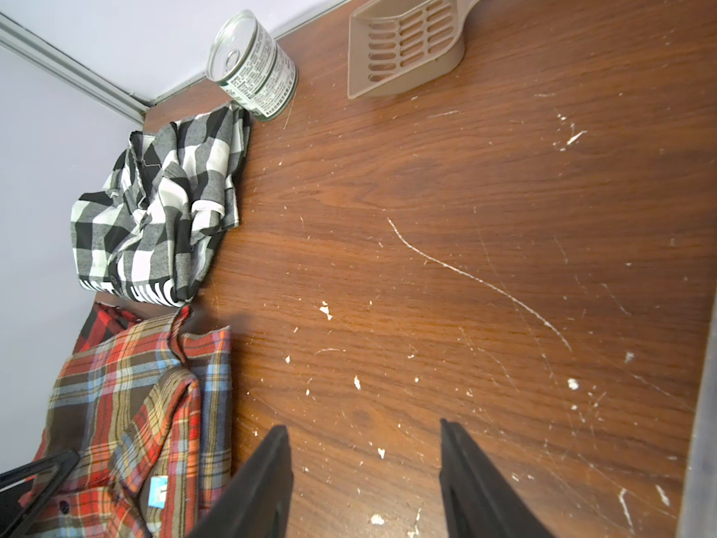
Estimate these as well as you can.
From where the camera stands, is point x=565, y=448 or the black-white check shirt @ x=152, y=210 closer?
point x=565, y=448
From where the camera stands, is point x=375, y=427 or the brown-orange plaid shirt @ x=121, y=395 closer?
point x=375, y=427
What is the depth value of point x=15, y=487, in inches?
10.7 inches
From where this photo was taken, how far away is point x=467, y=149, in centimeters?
23.8 centimeters
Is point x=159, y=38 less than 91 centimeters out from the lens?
yes
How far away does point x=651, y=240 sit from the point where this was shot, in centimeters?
16.9 centimeters
